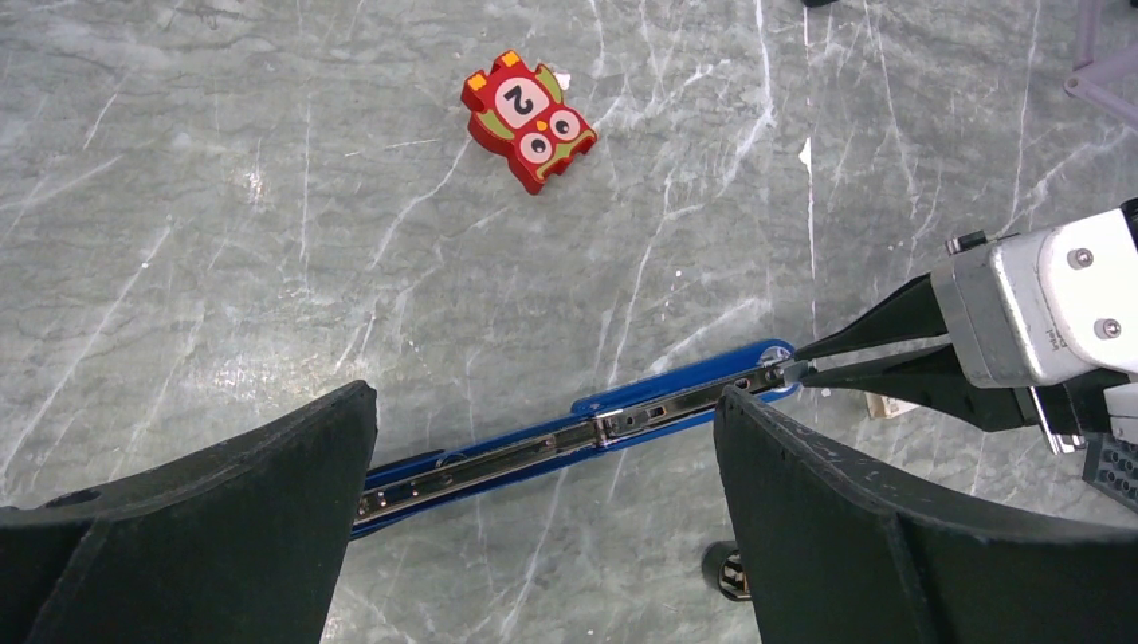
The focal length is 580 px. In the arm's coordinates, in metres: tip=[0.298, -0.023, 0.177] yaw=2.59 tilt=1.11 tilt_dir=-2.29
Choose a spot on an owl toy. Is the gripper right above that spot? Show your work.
Owl toy: at (524, 126)
Going straight down, the gripper lands at: (457, 415)
Gap right in the image ≈ 0.025 m
Gap up in the image ≈ 0.156 m
Image right, in the arm's axes = (cos(yaw), sin(yaw)) = (cos(2.59), sin(2.59)) = (-0.852, 0.524)
Image up, in the arm's axes = (-sin(yaw), cos(yaw)) = (-0.524, -0.852)
Move = gap right × image right + gap up × image up = 0.025 × (-0.852, 0.524) + 0.156 × (-0.524, -0.852) = (-0.103, -0.120) m
New position = tip + move = (0.298, -0.023) + (-0.103, -0.120) = (0.195, -0.143) m
Length of the move = √((-0.103)² + (-0.120)²) = 0.158 m
Lined up (within 0.02 m)? 0.158 ≥ 0.02, so no
